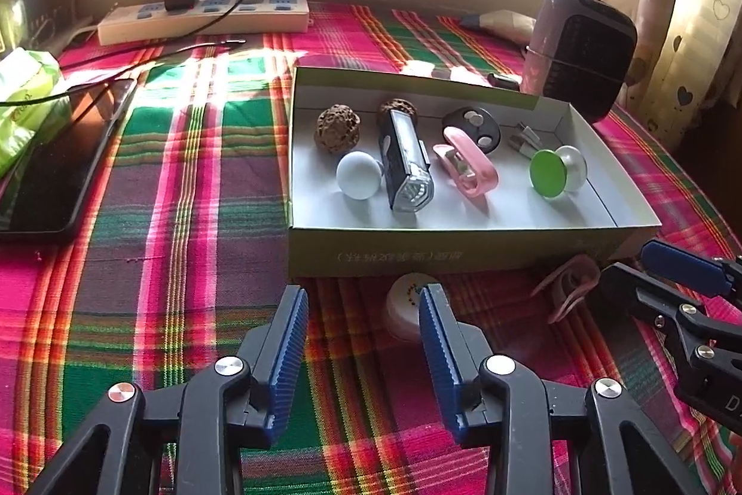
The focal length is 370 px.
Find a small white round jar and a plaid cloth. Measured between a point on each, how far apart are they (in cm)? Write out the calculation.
Small white round jar: at (408, 303), depth ≈ 14.6 cm
Plaid cloth: at (183, 213), depth ≈ 18.2 cm
Gap across the image ≈ 12.0 cm
Depth gap = 18.2 - 14.6 = 3.6 cm
Straight-line distance = sqrt(gap across the image^2 + depth gap^2) = sqrt(12.0^2 + 3.6^2) = 12.5 cm
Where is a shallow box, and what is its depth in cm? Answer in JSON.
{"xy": [453, 255], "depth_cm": 16.7}
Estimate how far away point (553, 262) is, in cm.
18.9
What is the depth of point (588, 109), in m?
0.322
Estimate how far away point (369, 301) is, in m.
0.165
